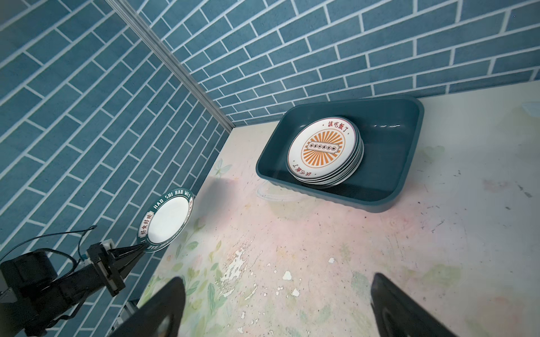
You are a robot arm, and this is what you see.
The dark teal plastic bin at pixel (x=394, y=163) lies to the gripper's right.
The dark teal plastic bin at pixel (x=394, y=163) lies at roughly 41.0cm from the camera.
